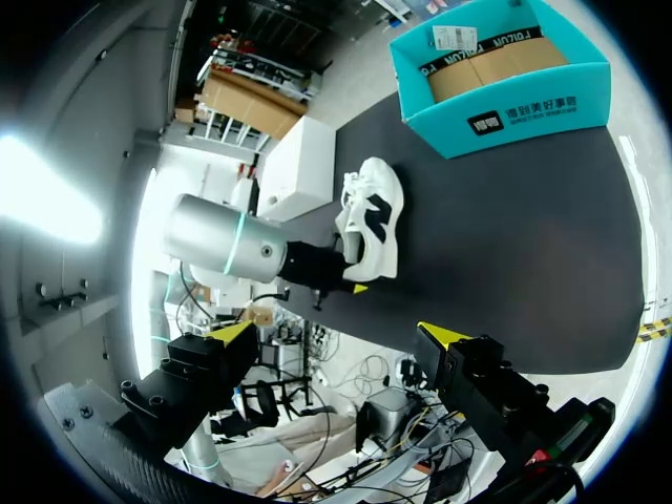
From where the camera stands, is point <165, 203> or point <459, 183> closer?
point <459, 183>
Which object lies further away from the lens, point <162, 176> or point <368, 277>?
point <162, 176>
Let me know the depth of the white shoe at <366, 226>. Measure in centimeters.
43.1 cm
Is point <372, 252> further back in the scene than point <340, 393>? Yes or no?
no
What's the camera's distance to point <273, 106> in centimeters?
291.0 cm
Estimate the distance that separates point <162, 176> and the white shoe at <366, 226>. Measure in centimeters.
550.3 cm
